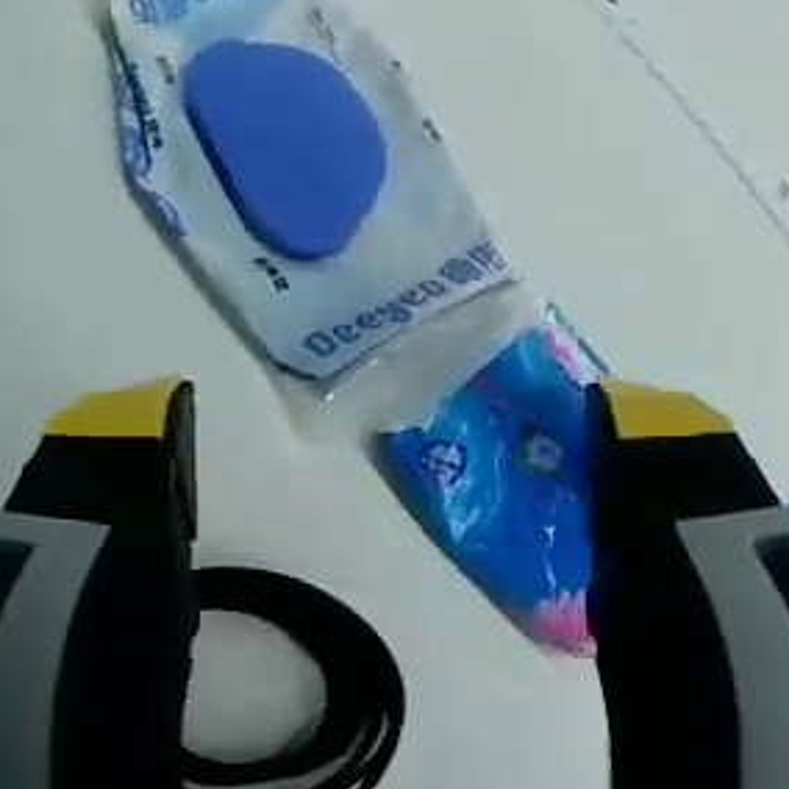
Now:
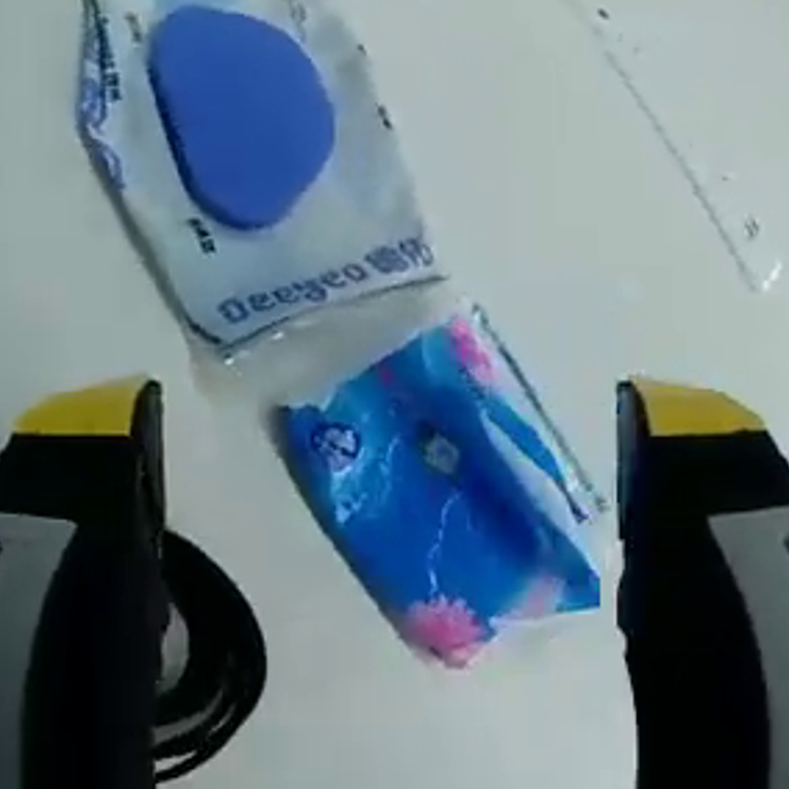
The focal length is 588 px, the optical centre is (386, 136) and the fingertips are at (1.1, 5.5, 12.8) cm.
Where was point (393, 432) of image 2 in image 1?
[495, 439]
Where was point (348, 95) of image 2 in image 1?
[392, 112]
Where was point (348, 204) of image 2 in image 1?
[411, 220]
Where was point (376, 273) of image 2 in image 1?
[453, 286]
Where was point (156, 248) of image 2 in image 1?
[228, 293]
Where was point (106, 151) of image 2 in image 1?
[160, 201]
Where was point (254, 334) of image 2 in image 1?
[347, 366]
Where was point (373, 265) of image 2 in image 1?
[449, 278]
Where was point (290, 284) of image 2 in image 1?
[372, 309]
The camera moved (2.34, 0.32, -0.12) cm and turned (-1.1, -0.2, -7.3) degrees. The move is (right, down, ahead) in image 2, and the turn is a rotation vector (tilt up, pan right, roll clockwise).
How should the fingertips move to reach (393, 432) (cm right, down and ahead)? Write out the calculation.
Same point in image 1: (495, 439)
Lens distortion: too large to triangulate
Depth ~ 19.2 cm
Right of the camera ~ 0.2 cm
Down from the camera ~ 10.6 cm
Offset = (right, down, depth) - fingertips = (0.2, 10.6, 19.2) - (1.1, 5.5, 12.8) = (-0.9, 5.1, 6.4) cm
If I closed now, would that point be between the fingertips? no
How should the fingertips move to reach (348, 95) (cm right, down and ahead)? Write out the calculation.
Same point in image 1: (392, 112)
Lens distortion: small
With the camera's turn undone = (392, 112) rotated by (1.1, 0.2, 7.3) degrees = (398, 102)
Parallax in x = 398 - 348 = 50 px
Pixels from centre = 398 - 386 = 12 px
Depth = (focal length * move right - pixels from centre * move ahead) / parallax = (588 * 2.34 - 12 * (-0.12)) / 50 = (1375.92 - (-1.44)) / 50 = 1377.36 / 50 = 27.5 cm
Right of the camera = (x - centre x) * depth / focal length = (348 - 386) * 27.5 / 588 = -1.8 cm
Down from the camera = (y - centre y) * depth / focal length = (95 - 136) * 27.5 / 588 = -1.9 cm
Offset = (right, down, depth) - fingertips = (-1.8, -1.9, 27.5) - (1.1, 5.5, 12.8) = (-2.9, -7.4, 14.7) cm
If I closed now, would that point be between the fingertips? no
